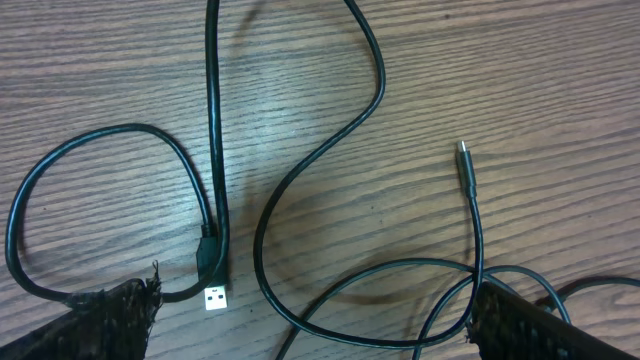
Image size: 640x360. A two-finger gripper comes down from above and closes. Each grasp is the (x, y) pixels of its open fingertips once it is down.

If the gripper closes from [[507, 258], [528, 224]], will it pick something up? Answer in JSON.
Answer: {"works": false, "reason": "misses"}

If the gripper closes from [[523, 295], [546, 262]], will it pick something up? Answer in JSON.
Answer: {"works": true}

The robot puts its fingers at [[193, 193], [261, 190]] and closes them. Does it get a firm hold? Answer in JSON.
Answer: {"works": true}

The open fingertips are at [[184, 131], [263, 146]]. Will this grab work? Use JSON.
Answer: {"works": true}

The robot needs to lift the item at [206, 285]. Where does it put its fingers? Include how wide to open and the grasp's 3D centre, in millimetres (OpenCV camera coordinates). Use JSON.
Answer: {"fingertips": [[199, 187], [256, 194]], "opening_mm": 31, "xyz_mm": [-48, 7, 176]}

